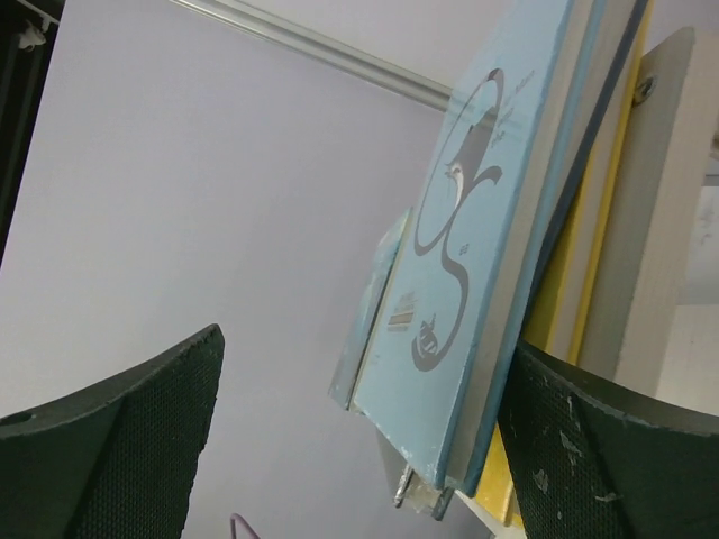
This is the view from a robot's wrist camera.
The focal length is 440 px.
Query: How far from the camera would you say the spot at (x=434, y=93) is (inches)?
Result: Approximately 25.8 in.
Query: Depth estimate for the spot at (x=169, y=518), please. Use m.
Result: Approximately 0.104 m.
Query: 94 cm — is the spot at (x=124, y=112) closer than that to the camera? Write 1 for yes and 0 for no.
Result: 1
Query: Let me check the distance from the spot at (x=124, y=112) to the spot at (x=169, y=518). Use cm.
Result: Approximately 69.1 cm.
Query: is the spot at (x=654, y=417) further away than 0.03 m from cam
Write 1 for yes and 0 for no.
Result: 1
